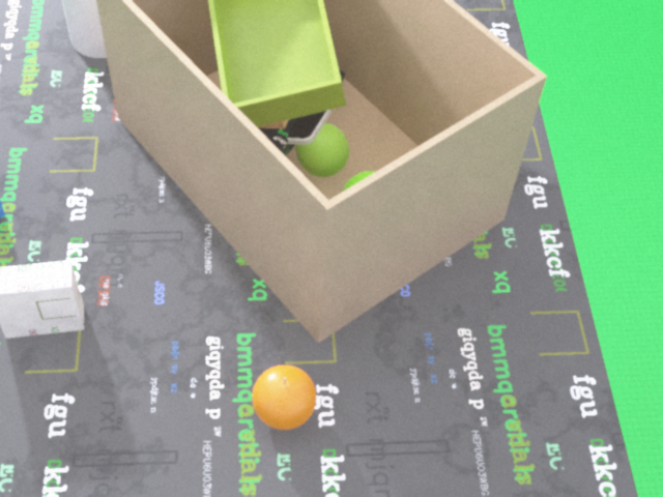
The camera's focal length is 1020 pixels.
Depth to the box at x=36, y=298, please. Measure in mm. No need to be exact.
Answer: 962
Tell me how far it is between the box at x=36, y=298 and pixel x=212, y=212. Measure in mm. No need to be exact.
Answer: 214
From pixel x=322, y=245, how far is pixel x=400, y=34? Measure in mm. No need to be exact.
Answer: 314
